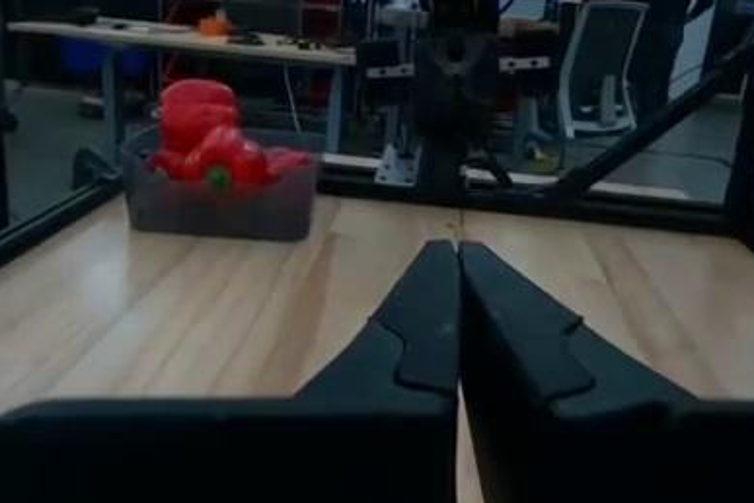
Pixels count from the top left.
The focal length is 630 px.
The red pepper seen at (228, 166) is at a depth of 60.3 cm.
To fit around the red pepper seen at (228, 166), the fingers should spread 7.3 cm.
